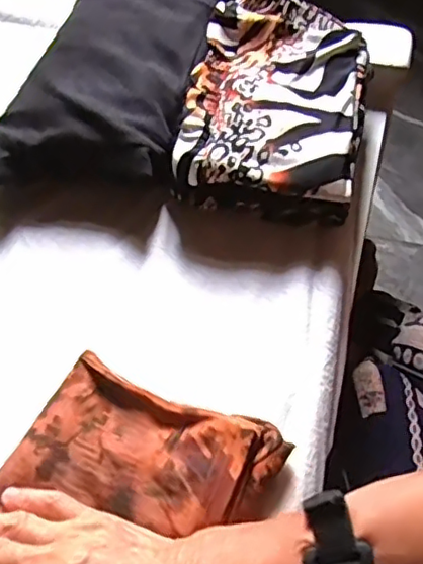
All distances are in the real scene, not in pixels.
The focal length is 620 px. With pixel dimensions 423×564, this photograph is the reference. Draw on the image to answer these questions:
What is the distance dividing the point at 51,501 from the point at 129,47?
1.296 ft

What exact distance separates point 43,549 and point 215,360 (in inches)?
6.82

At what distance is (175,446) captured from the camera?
0.409 meters

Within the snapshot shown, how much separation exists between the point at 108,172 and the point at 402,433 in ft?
1.108

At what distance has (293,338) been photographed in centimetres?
47.0

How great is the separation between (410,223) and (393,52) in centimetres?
53.5

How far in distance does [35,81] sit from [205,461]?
37.8cm

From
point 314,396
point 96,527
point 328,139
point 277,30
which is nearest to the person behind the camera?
point 96,527

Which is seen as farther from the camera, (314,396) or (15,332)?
(15,332)

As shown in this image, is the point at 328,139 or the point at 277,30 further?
the point at 277,30

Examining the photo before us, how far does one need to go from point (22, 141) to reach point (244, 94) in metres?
0.194

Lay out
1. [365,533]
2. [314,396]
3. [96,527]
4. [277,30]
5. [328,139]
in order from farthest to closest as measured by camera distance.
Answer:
[277,30] > [328,139] > [314,396] > [96,527] > [365,533]

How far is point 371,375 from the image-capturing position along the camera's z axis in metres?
0.577

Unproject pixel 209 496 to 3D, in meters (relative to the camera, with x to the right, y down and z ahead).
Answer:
(-0.001, 0.131, 0.389)

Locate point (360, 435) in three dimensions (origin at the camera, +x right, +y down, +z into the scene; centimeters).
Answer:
(13.1, 13.4, 54.6)

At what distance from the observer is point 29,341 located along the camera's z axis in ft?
1.633

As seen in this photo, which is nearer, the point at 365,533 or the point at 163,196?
the point at 365,533

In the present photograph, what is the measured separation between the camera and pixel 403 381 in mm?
570

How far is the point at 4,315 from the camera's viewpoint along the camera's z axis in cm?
50.7

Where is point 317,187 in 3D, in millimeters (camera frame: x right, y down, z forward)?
(83, -74, 480)

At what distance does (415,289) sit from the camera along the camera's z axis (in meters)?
1.088

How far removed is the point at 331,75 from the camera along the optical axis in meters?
0.553

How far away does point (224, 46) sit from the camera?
581 mm
